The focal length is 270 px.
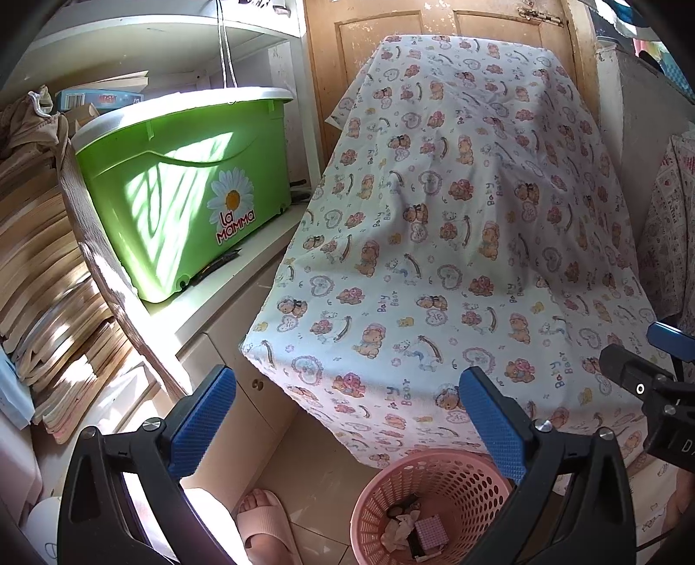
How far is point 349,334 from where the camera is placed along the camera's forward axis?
28.1 cm

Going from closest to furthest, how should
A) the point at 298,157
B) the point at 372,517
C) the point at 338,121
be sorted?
the point at 372,517 < the point at 338,121 < the point at 298,157

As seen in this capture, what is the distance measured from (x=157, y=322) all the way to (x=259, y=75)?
1.967ft

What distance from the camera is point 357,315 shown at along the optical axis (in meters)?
0.30

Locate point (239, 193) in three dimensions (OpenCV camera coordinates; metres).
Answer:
(-0.183, -0.166, 0.414)

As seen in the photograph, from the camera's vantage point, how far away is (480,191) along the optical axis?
0.30 metres

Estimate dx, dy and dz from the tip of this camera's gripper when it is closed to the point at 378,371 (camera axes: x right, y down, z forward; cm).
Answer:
(3.0, 4.1, 10.7)

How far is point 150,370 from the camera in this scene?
243mm

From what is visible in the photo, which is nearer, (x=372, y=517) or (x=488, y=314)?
(x=488, y=314)

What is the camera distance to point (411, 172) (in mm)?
343

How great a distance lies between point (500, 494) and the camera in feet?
0.87

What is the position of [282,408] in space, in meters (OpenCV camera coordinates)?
(-0.144, 0.268, 0.553)

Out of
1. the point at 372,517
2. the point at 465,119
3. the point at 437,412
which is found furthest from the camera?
the point at 372,517

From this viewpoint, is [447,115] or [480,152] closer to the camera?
[480,152]

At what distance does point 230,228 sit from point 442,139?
0.37 m

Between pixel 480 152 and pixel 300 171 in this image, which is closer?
pixel 480 152

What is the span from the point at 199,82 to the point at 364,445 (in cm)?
96.0

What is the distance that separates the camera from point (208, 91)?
26.5 centimetres

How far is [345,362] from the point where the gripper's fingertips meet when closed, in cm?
12.5

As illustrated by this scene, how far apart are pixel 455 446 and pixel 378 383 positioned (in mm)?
190

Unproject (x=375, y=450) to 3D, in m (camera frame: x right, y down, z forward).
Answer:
(0.052, 0.279, 0.402)

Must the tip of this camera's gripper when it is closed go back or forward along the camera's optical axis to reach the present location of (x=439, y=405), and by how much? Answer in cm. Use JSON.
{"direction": "forward", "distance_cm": 7.6}

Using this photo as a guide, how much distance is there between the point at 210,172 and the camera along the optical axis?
33.7 cm

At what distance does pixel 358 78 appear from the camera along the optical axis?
43.6 cm

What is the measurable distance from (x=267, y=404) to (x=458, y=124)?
606mm

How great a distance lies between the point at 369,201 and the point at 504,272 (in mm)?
220

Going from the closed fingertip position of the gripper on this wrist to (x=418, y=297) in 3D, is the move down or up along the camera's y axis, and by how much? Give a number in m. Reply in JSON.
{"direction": "up", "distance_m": 0.026}
